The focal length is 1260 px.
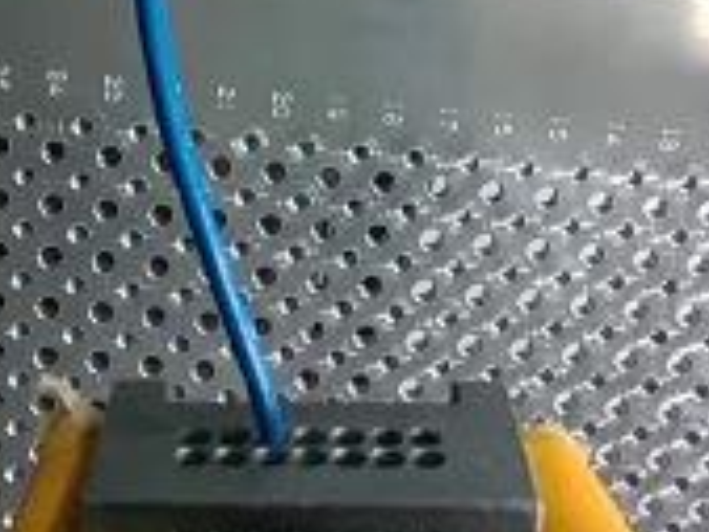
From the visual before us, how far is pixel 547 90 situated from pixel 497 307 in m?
0.083

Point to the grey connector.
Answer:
[312, 471]

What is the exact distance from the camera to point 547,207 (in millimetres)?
464

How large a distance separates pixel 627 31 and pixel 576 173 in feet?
0.175

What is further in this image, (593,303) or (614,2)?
(593,303)

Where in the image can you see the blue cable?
[174,136]

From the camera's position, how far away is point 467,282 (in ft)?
1.544

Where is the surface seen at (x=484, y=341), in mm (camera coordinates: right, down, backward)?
(49, 29, -478)

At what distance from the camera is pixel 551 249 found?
46.9 centimetres

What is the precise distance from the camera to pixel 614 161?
0.460 m

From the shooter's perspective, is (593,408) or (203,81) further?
(593,408)

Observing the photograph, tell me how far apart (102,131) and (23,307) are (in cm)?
7.4

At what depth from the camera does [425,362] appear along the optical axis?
480 millimetres

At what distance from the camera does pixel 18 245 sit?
0.457 metres

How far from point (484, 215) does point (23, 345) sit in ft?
0.587

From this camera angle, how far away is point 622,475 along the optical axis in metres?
0.499

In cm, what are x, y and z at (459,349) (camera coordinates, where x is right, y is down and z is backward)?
(4.0, 3.2, -47.9)

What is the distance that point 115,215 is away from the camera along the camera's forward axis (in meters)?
0.457
